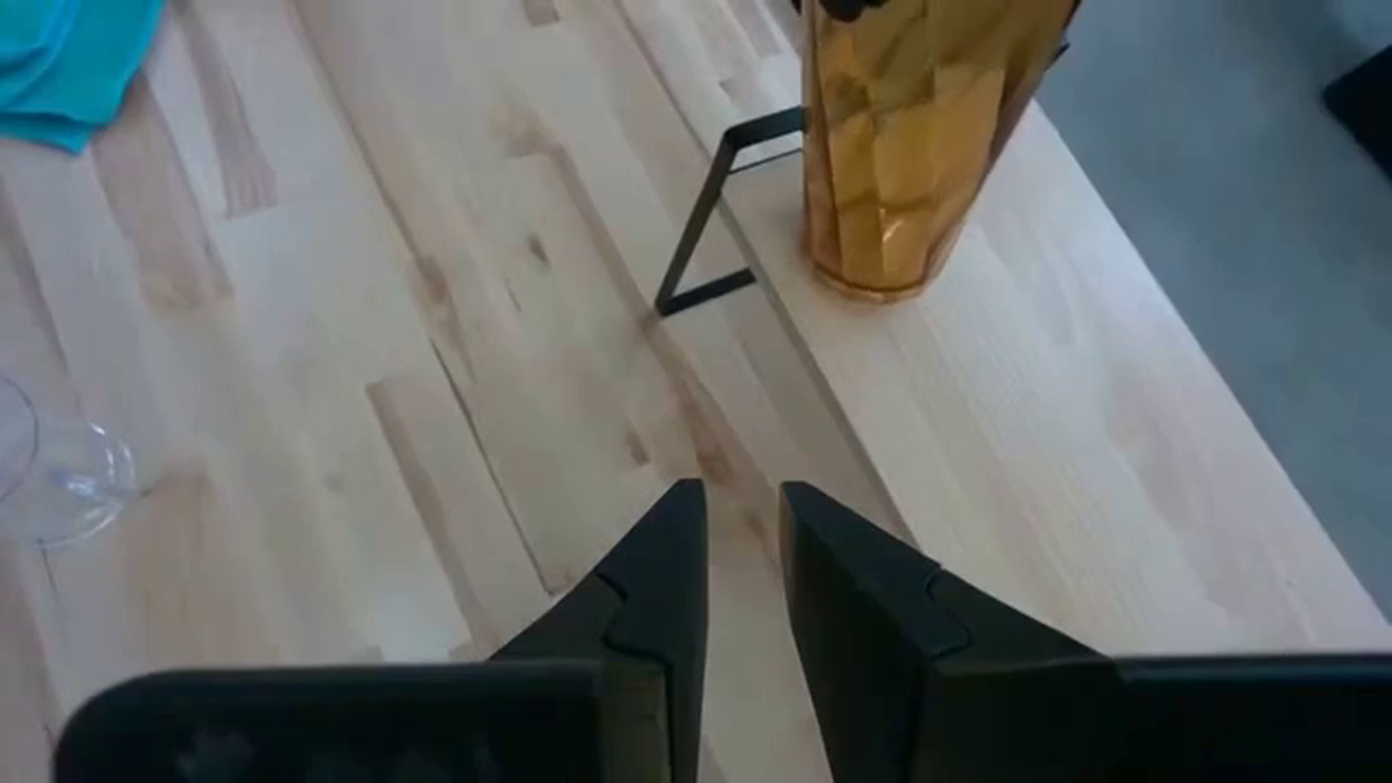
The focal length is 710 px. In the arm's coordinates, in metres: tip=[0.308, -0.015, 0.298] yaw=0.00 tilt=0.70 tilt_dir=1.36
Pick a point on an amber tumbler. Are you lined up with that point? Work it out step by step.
Amber tumbler: pixel (925, 68)
Where the gripper would land if lowered vertically: (613, 596)
Gap right in the image ≈ 0.074 m
Gap up in the image ≈ 0.151 m
Image right, in the arm's axes = (cos(yaw), sin(yaw)) = (cos(0.00), sin(0.00)) = (1.000, 0.000)
Image up, in the arm's axes = (-sin(yaw), cos(yaw)) = (0.000, 1.000)
Move = gap right × image right + gap up × image up = 0.074 × (1.000, 0.000) + 0.151 × (0.000, 1.000) = (0.074, 0.151) m
Goal = tip + move = (0.308, -0.015) + (0.074, 0.151) = (0.382, 0.136) m
Distance to move = √(0.074² + 0.151²) = 0.168 m
Lined up (within 0.02 m)? 0.168 ≥ 0.02, so no
